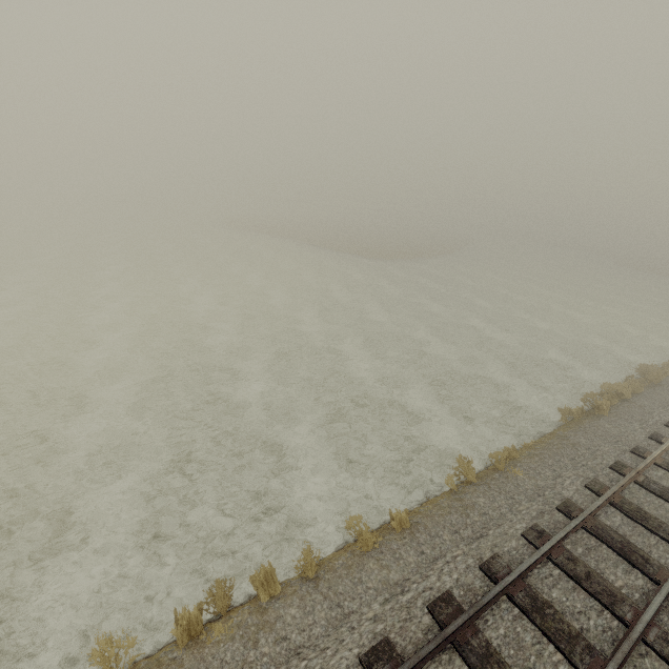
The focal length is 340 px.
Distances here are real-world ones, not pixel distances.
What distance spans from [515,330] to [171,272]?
1067 inches

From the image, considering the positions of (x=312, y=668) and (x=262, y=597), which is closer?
(x=312, y=668)

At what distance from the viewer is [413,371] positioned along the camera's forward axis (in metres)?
15.5

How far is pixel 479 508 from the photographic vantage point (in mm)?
7966

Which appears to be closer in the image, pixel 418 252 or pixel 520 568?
pixel 520 568

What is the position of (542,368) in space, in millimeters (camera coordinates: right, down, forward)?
(10350, 1694, 16797)

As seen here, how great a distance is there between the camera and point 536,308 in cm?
2689

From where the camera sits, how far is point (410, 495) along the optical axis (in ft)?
29.7

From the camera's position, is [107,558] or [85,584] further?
[107,558]

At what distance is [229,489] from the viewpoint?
884cm

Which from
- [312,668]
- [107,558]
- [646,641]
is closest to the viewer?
[312,668]

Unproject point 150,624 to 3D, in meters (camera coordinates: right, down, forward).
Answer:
(-3.32, 5.24, 6.08)

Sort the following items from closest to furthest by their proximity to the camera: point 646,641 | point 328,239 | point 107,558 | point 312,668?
point 312,668
point 646,641
point 107,558
point 328,239

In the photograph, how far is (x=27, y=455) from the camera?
9.52 meters

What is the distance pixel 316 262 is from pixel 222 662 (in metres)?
34.2

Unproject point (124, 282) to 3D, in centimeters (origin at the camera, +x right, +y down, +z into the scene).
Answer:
(-1583, -394, 2534)

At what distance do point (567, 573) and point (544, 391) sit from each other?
968 centimetres

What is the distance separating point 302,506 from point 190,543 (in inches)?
103

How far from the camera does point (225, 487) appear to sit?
8892mm

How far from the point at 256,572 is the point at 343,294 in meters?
21.4
